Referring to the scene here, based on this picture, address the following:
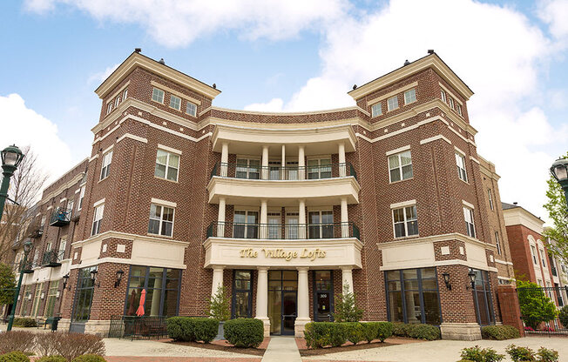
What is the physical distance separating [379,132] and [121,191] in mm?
16112

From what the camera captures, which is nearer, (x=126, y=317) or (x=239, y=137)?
(x=126, y=317)

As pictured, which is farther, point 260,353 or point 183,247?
point 183,247

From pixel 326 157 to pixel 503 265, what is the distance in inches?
634

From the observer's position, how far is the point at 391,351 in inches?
561

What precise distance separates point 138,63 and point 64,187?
1759 cm

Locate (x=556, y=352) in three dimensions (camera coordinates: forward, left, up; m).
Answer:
(9.36, -6.65, -4.20)

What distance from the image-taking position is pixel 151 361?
1102cm

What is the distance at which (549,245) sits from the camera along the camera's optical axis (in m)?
26.0

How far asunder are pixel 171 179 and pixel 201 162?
7.10 feet

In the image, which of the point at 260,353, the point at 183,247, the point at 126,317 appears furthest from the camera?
the point at 183,247

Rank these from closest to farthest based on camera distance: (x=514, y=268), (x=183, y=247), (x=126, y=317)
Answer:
1. (x=126, y=317)
2. (x=183, y=247)
3. (x=514, y=268)

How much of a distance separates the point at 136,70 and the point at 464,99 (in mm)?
22057

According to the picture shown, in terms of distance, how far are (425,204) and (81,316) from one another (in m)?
19.8

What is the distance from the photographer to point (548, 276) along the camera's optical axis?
1391 inches

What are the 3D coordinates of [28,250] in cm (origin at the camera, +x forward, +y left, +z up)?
(1706, 1138, -308)

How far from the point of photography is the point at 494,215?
3005 centimetres

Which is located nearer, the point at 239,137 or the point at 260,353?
the point at 260,353

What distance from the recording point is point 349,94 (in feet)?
88.3

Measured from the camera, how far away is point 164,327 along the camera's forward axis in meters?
19.5

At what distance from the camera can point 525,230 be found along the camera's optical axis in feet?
111

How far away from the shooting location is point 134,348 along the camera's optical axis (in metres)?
14.1

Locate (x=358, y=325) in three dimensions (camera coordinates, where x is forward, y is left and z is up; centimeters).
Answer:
(1577, -307, -593)
